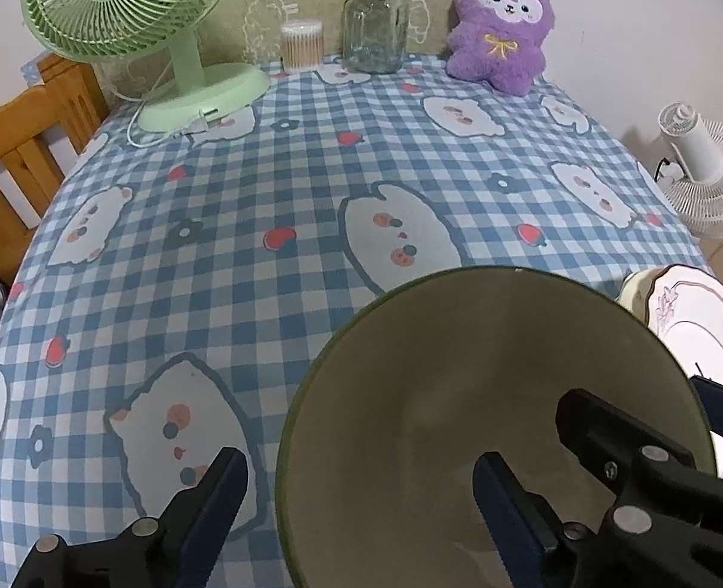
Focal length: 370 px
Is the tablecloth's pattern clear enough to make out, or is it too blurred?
Clear enough to make out

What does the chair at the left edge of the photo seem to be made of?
It seems to be made of wood.

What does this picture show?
A robot gripper's black fingers and a large round grey-brown object are in front of a table with a blue and white checked cloth, with a green fan, a jar, a container of cotton swabs and a purple plush toy at the back.

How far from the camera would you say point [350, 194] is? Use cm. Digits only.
27.7

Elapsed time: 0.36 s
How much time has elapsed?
0.36 s

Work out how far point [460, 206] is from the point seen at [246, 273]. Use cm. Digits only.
16.6

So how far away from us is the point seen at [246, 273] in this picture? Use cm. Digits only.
23.0

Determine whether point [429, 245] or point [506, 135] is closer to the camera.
point [429, 245]

